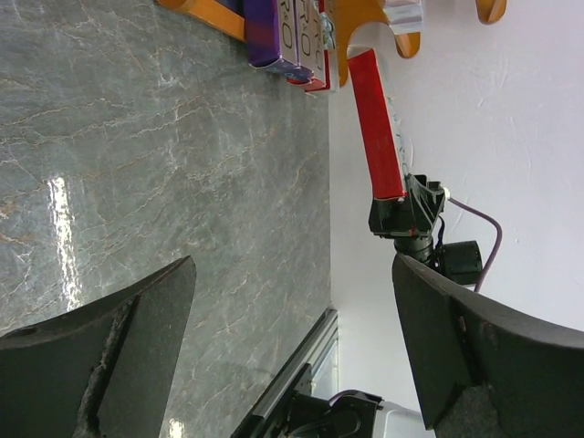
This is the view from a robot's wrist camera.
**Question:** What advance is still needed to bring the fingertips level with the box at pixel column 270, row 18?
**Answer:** 30.3 cm

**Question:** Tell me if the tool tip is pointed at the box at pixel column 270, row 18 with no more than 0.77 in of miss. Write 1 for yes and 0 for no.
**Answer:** 0

